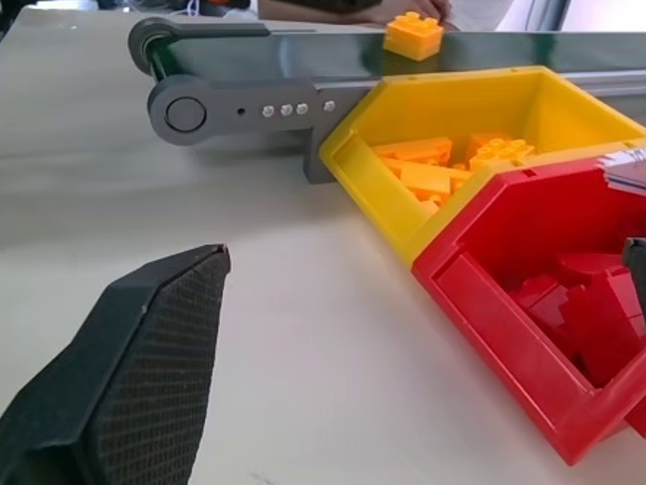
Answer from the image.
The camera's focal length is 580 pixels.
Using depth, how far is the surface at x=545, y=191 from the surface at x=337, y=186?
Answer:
roughly 15.4 centimetres
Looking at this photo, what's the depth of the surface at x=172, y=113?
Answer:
roughly 32.9 centimetres
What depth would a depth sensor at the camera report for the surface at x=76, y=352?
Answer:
roughly 6.9 centimetres
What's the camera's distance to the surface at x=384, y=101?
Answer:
roughly 36.2 centimetres
